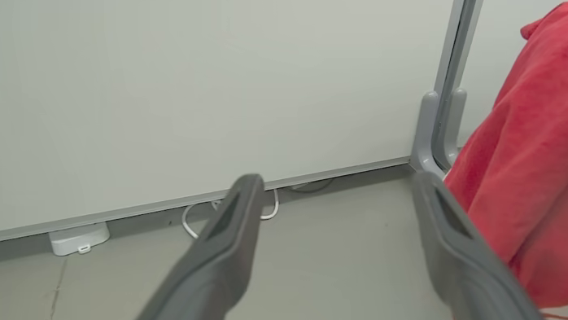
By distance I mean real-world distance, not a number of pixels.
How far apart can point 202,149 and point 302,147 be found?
7.45 inches

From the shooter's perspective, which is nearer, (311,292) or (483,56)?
(311,292)

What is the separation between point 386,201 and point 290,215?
0.218 m

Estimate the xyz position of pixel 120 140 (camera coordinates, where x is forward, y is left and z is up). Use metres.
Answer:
(0.688, 0.259, 0.032)

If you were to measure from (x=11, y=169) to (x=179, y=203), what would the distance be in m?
0.256

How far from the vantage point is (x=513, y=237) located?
0.524 feet

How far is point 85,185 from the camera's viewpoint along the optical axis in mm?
711

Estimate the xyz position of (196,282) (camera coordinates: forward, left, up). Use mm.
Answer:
(78, 16, -23)

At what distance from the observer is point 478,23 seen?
29.67 inches

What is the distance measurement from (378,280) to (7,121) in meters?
0.626

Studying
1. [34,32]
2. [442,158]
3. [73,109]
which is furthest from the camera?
[442,158]

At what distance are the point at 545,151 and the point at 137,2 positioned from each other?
1.897ft

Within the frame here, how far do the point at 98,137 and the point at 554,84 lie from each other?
660 millimetres

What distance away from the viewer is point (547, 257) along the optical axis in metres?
0.162

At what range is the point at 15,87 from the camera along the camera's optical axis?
604 mm

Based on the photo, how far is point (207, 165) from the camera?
75.8 cm

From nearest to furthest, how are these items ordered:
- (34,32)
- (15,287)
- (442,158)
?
1. (34,32)
2. (15,287)
3. (442,158)

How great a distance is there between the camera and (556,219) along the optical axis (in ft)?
0.522

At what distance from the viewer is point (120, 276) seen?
72.7 centimetres

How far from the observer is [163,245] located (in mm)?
786

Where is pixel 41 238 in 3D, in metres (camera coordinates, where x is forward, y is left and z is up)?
(0.810, 0.446, -0.147)

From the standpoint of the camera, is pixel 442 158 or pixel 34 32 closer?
pixel 34 32

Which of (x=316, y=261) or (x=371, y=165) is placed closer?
(x=316, y=261)
